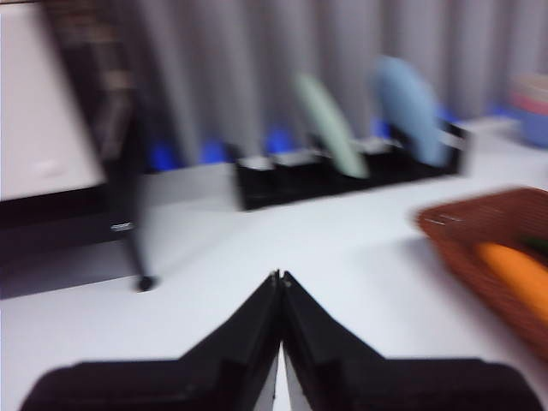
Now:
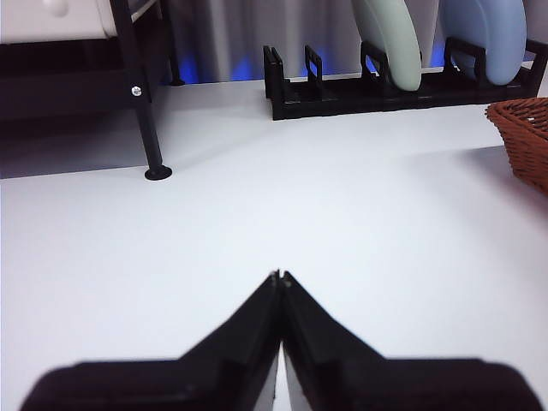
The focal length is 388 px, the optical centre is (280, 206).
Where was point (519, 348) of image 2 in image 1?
out of view
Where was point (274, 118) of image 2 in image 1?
[243, 208]
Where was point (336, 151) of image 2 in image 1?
[295, 244]
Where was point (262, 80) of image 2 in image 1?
[229, 164]
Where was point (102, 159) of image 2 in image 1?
[91, 270]
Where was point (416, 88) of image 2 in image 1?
[358, 175]
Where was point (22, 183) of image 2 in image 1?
[23, 304]
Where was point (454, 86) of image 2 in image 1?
[392, 168]
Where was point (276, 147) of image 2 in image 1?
[244, 244]
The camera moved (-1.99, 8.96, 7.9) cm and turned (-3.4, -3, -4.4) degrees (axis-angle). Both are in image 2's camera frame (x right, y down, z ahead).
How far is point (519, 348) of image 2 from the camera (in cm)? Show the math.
In image 1: out of view, so can't triangulate
Estimated depth ~ 22.6 cm
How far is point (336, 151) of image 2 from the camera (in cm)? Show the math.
In image 1: (295, 244)
Lens distortion: small
With the camera's turn undone = (295, 244) rotated by (3.4, 3, 4.4) degrees = (313, 223)
Disparity in y = 223 - 151 = 72 px
Pixels from centre = 223 - 206 = 17 px
Depth = (focal length * move down - pixels from centre * move ahead) / disparity = (388 * 8.96 - 17 * 7.9) / 72 = (3476.48 - 134.3) / 72 = 3342.18 / 72 = 46.4 cm
